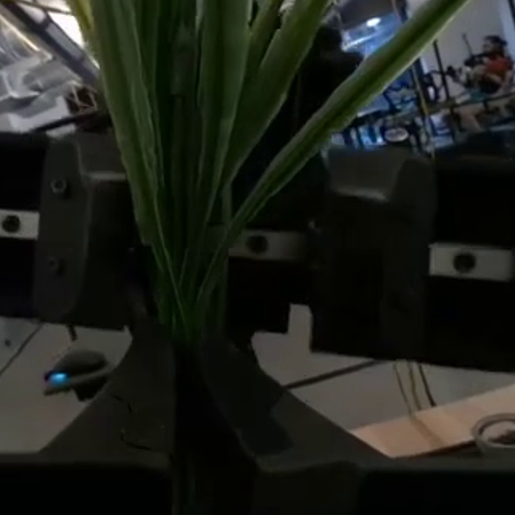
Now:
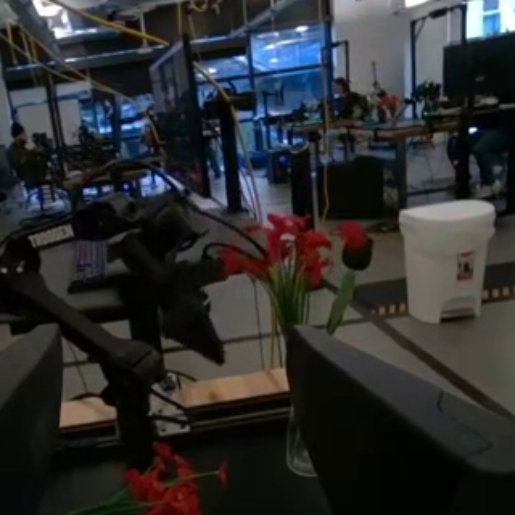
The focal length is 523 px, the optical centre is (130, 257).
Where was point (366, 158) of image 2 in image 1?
[479, 135]
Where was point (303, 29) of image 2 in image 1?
[375, 22]
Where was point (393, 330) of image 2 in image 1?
out of view
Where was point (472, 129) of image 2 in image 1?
out of view
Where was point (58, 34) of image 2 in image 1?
hidden
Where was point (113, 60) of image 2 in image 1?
hidden
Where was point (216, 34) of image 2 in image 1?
hidden
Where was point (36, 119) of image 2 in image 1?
hidden
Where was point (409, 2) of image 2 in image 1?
out of view
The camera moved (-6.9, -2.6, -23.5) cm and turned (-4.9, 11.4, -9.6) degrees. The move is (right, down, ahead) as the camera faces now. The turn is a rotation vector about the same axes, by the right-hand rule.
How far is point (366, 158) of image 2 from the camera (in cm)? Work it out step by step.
In image 1: (479, 135)
Lens distortion: small
Corrected for the turn = (479, 135) rotated by (4.9, -11.4, 9.6) degrees = (367, 150)
Parallax in y = 150 - 158 = -8 px, too small to triangulate
Estimated depth ≈ 495.9 cm
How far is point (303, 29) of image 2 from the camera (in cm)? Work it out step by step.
In image 1: (375, 22)
Lens distortion: small
Corrected for the turn = (375, 22) rotated by (4.9, -11.4, 9.6) degrees = (301, 22)
Parallax in y = 22 - 29 = -7 px, too small to triangulate
Estimated depth ≈ 569.1 cm
